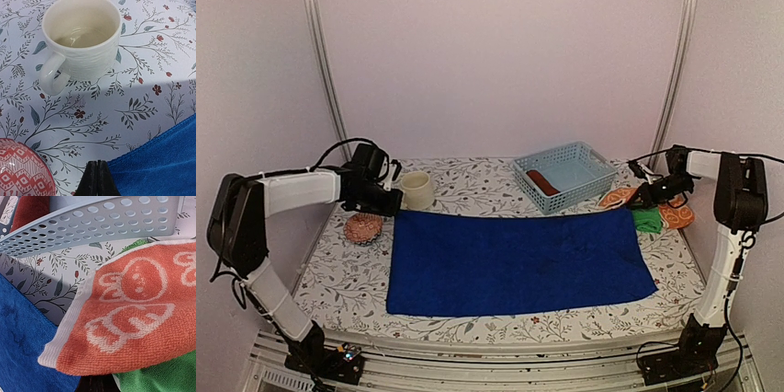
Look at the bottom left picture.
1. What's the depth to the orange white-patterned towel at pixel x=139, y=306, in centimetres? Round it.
about 10 centimetres
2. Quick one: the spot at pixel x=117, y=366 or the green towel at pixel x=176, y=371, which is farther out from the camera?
the green towel at pixel x=176, y=371
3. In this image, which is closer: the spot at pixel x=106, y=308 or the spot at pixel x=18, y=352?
the spot at pixel x=106, y=308
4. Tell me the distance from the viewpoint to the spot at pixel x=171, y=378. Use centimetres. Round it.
about 9 centimetres
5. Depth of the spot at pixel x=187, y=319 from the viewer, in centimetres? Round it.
about 8 centimetres
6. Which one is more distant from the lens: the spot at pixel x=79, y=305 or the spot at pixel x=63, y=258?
the spot at pixel x=63, y=258
